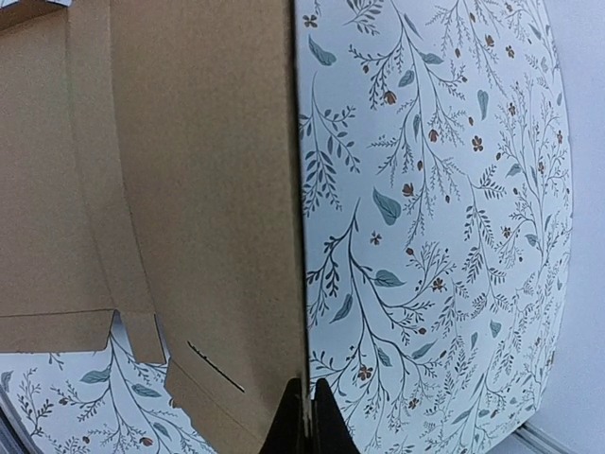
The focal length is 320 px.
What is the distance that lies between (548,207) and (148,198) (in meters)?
0.441

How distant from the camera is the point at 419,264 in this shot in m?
0.272

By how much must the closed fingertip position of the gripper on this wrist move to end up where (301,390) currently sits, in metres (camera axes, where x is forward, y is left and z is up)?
(-0.010, 0.002, 0.006)

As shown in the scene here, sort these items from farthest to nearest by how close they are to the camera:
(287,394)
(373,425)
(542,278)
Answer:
(542,278), (373,425), (287,394)

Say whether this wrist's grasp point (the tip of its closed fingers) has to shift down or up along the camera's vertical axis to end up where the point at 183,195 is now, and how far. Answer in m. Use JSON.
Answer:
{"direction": "up", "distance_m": 0.064}

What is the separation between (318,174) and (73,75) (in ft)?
0.583

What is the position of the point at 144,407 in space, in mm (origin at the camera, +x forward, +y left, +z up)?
(209, 128, -146)

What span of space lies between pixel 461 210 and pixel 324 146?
15.1 cm

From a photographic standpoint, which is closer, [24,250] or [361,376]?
[24,250]

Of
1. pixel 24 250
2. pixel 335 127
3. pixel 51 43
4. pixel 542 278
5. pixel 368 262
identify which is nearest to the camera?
pixel 51 43

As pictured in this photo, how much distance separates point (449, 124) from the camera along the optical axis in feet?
0.869

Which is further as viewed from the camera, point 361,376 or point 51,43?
point 361,376

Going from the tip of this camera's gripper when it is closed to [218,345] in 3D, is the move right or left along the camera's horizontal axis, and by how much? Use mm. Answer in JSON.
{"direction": "left", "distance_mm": 37}

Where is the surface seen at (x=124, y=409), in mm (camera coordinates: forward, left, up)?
(203, 145, -148)

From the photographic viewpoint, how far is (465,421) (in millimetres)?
344

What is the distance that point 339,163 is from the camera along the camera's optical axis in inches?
9.25

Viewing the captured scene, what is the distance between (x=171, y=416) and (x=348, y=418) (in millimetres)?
164

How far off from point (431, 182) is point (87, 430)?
372 millimetres

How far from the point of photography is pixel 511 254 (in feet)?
1.047

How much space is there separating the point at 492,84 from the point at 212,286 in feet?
1.093

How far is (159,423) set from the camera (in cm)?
21.4

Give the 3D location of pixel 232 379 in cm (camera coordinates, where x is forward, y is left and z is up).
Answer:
(12.8, 3.2, -6.8)

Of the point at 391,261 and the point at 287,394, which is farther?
the point at 391,261

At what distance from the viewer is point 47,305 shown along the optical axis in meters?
0.165

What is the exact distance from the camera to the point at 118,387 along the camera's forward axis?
0.658 feet

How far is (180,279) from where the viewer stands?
0.451 feet

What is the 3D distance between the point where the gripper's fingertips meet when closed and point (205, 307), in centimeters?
5.6
